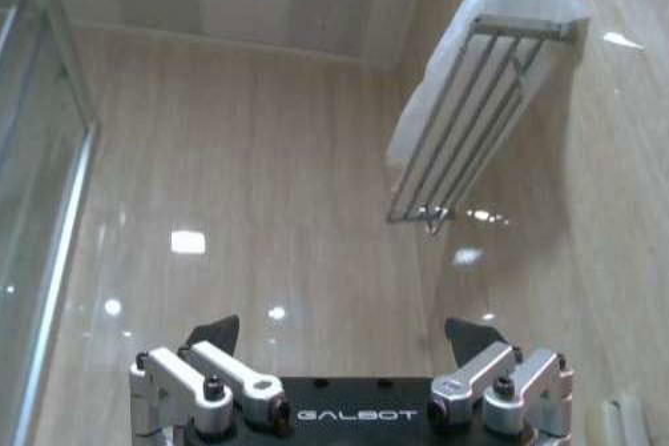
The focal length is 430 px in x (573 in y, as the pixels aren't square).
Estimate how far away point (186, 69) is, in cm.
158.9
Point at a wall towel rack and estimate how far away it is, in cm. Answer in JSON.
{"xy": [476, 113], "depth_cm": 93.0}
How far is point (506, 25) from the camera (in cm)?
76.6
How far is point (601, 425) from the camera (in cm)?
61.5
